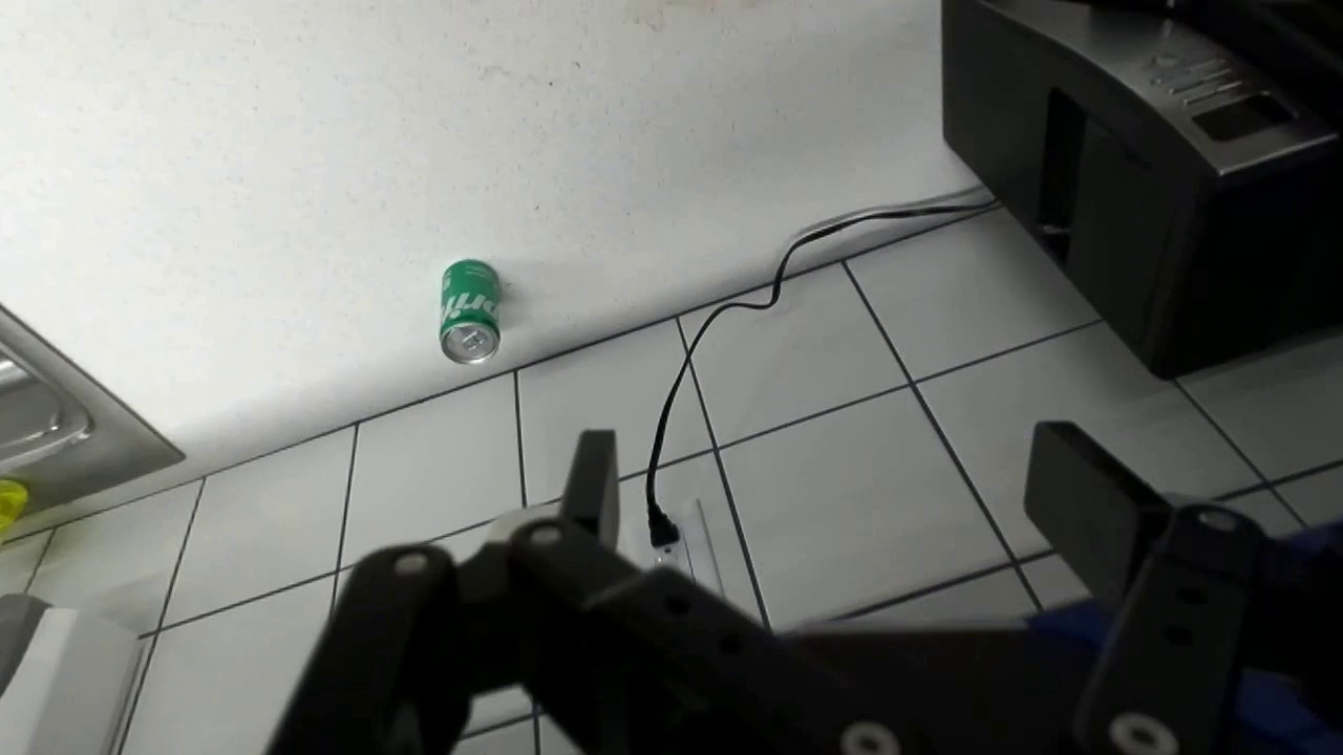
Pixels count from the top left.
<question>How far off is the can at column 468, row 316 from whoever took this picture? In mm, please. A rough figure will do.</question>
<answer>728 millimetres</answer>
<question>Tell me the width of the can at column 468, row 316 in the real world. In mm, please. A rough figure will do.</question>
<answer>53 millimetres</answer>
